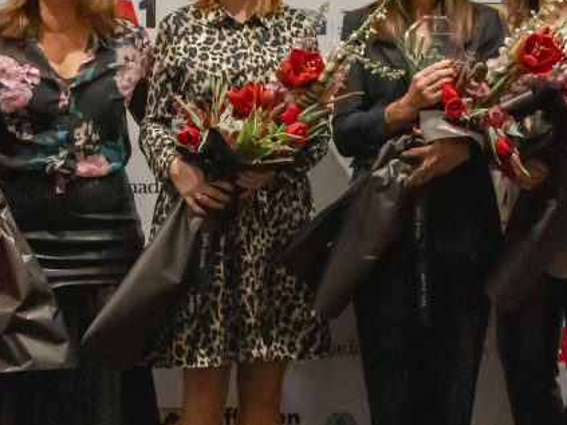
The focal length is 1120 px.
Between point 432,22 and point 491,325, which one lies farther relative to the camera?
point 491,325

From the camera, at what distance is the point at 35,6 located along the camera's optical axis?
2973 mm

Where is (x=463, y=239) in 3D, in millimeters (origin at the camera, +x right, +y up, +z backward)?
(463, -69, -2907)

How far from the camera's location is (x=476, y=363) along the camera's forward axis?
9.77 feet

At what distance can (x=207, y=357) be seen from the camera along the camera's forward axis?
2858 mm

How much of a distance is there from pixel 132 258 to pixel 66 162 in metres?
0.31

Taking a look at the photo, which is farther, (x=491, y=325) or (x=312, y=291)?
(x=491, y=325)

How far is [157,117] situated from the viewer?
9.53 ft

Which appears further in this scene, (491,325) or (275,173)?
(491,325)

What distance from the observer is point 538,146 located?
9.14 ft

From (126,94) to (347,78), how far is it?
59cm

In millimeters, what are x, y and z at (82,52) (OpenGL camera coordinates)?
(-532, 422, -2958)

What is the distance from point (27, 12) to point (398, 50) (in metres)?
0.98

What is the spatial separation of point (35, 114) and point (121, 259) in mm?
438

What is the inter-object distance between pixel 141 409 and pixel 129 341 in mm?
323

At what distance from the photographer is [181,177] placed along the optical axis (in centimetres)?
281

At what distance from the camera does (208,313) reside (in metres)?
2.87

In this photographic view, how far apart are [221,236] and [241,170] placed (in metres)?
0.20

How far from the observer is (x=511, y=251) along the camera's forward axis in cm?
288

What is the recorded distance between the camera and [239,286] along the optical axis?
2.91 meters

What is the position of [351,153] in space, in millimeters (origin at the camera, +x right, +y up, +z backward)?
(181, 157, -2975)
